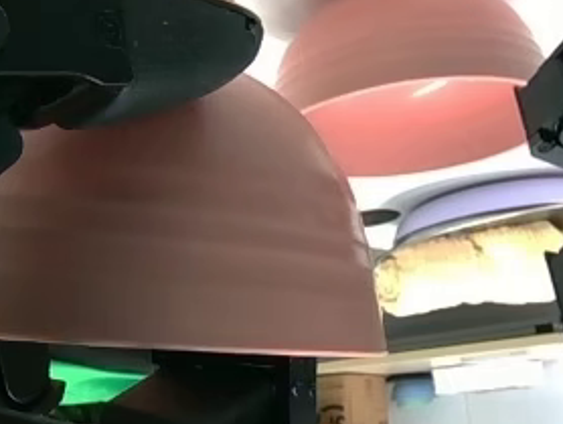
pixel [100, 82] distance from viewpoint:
9.2 centimeters
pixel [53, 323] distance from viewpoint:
10.5 centimeters
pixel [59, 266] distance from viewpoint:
10.8 centimeters
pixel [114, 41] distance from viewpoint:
9.4 centimeters
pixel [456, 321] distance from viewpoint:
154.9 centimeters
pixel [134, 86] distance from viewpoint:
9.7 centimeters
